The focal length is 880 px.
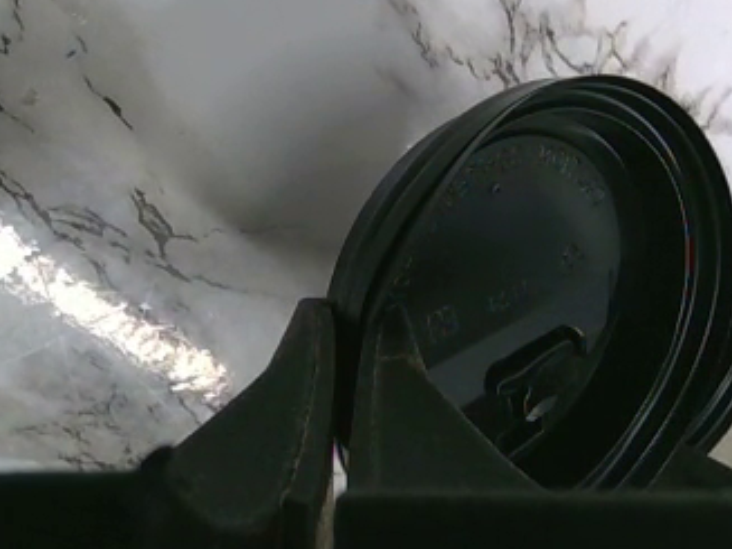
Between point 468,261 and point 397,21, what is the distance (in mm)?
65

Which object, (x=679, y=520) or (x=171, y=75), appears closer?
(x=679, y=520)

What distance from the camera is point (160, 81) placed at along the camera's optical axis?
171 millimetres

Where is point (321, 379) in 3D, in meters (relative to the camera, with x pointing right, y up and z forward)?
(-0.005, -0.013, 0.108)

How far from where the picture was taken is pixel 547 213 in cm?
16.3

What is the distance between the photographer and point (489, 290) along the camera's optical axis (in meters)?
0.161

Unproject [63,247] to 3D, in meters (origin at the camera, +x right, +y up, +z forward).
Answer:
(-0.060, 0.006, 0.177)

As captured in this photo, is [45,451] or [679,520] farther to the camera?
[45,451]

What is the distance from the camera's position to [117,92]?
16.9 centimetres

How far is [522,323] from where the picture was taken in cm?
16.8

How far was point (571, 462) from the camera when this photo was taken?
18.5 cm

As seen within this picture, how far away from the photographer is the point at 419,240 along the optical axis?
0.149m

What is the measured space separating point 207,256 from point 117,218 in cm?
2.2

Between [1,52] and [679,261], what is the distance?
5.34 inches

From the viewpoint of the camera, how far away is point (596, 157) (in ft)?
0.539

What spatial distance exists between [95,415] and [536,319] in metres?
0.100

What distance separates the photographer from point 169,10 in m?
0.166

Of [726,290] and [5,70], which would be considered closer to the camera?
[5,70]

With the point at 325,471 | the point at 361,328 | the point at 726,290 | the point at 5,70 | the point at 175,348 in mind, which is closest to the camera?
the point at 325,471

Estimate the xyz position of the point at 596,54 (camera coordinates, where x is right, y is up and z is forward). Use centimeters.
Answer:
(6.1, 5.8, 22.5)

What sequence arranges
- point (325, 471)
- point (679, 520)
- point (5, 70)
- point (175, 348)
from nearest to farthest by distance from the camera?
point (679, 520), point (325, 471), point (5, 70), point (175, 348)

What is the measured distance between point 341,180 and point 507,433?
6.9 centimetres
